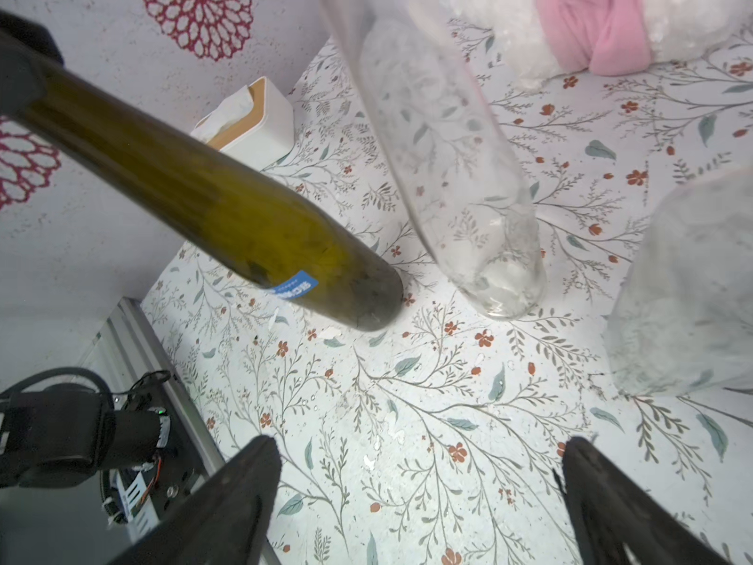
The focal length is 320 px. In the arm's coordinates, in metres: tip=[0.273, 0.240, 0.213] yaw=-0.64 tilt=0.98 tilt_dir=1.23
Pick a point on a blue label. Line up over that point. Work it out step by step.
Blue label: pixel (303, 281)
Where the gripper would land: (519, 447)
Error right in the image ≈ -0.115 m
Error up in the image ≈ 0.098 m
Image right, in the arm's axes = (cos(yaw), sin(yaw)) = (cos(-0.64), sin(-0.64)) = (0.802, -0.597)
Image up, in the arm's axes = (-sin(yaw), cos(yaw)) = (0.597, 0.802)
Move = error right × image right + error up × image up = -0.115 × (0.802, -0.597) + 0.098 × (0.597, 0.802) = (-0.034, 0.147) m
Goal = tip + move = (0.273, 0.240) + (-0.034, 0.147) = (0.239, 0.387) m
Distance to move = √((-0.034)² + 0.147²) = 0.151 m
Lined up before moving (within 0.02 m)? 0.151 ≥ 0.02, so no
